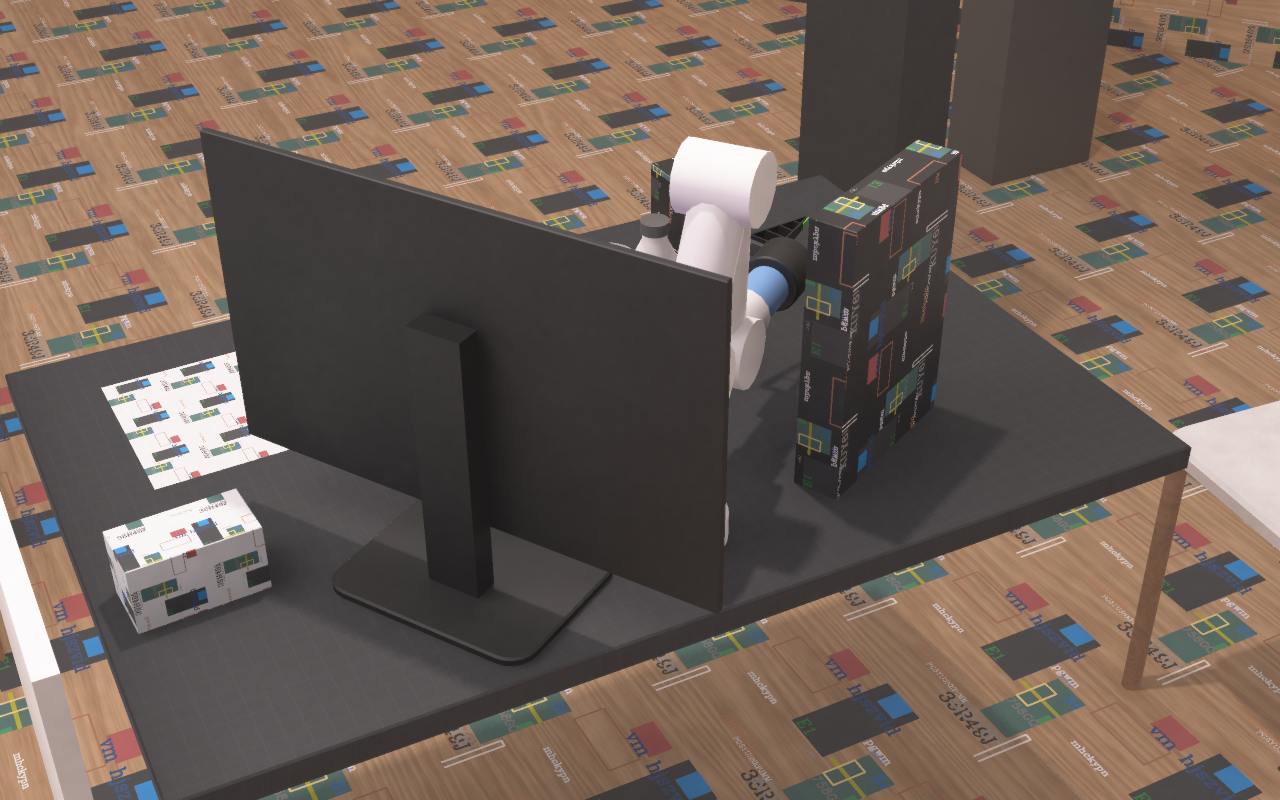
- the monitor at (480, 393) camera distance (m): 1.4
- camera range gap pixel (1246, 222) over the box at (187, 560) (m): 2.3
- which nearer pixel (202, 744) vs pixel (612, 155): pixel (202, 744)
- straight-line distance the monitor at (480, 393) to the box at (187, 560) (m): 0.3
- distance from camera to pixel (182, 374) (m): 1.8
